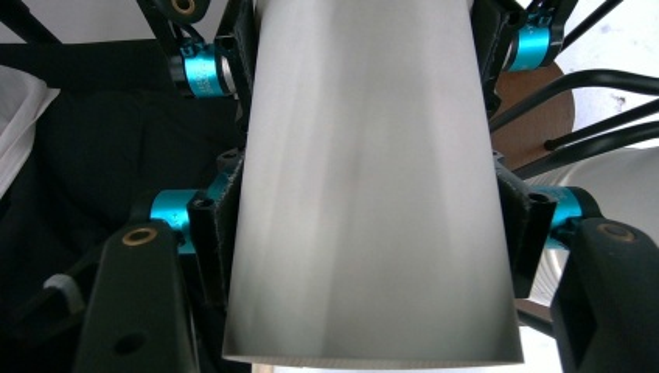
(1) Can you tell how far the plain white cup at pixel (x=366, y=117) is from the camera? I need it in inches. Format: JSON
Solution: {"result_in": 2.4}
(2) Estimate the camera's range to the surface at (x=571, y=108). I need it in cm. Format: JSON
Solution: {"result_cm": 24.6}
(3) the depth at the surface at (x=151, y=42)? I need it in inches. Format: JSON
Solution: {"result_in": 18.7}
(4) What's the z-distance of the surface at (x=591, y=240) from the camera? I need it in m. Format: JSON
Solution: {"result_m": 0.061}
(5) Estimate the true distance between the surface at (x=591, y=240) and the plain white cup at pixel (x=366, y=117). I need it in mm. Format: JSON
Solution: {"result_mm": 46}
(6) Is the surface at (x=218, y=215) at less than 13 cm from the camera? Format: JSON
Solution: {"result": true}
